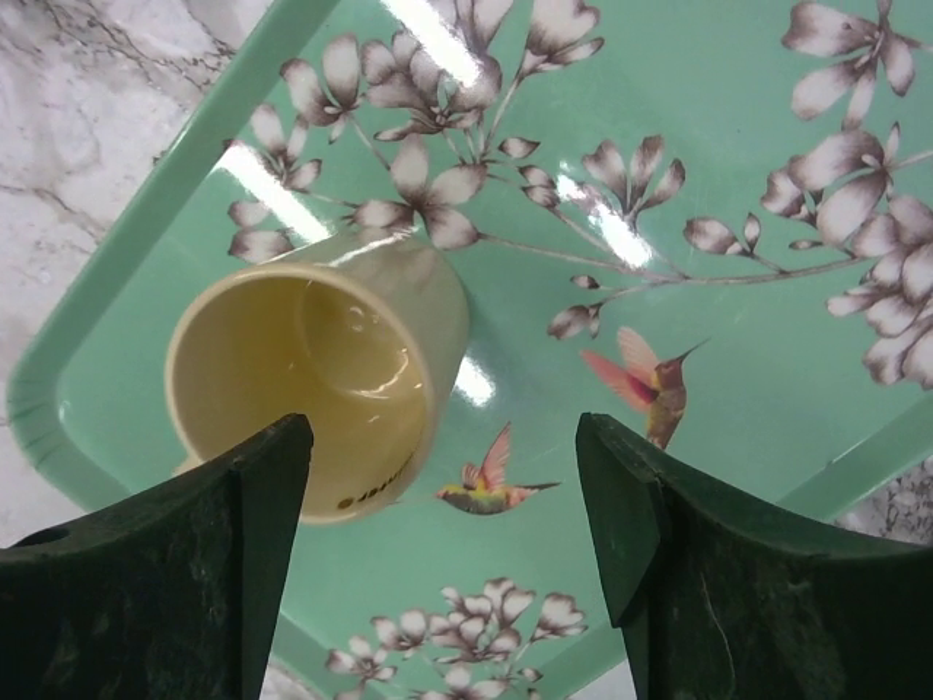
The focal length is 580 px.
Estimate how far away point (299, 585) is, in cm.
30.7
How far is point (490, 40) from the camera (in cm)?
21.6
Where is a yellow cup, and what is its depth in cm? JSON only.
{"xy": [344, 331], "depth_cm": 25.2}
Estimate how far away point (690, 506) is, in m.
0.084
